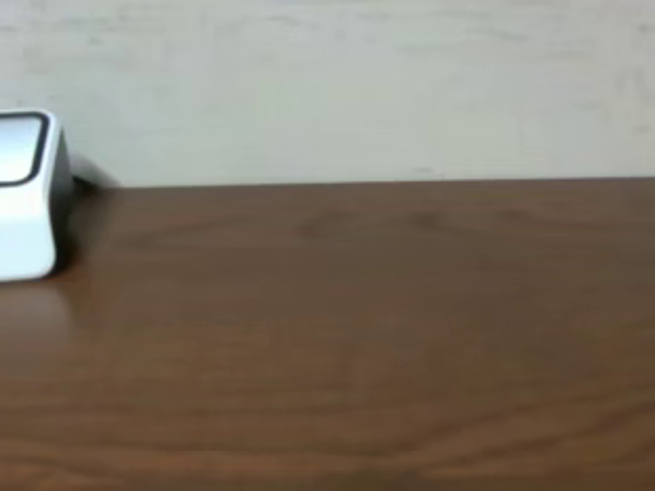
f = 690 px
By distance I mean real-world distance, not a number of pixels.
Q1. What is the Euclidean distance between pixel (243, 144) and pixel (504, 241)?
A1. Approximately 23.8 cm

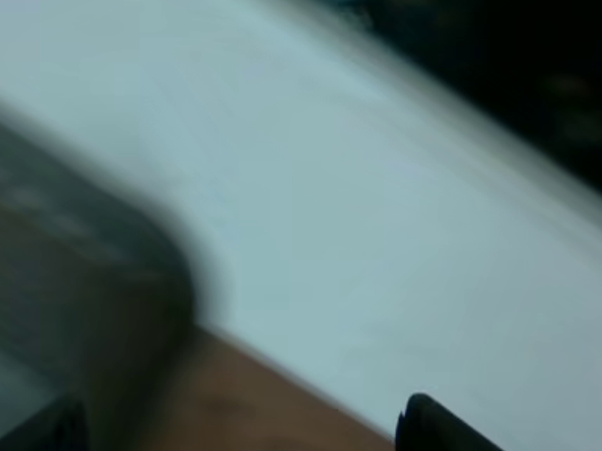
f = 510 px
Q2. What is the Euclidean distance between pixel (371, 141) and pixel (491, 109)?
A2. Approximately 11.9 cm

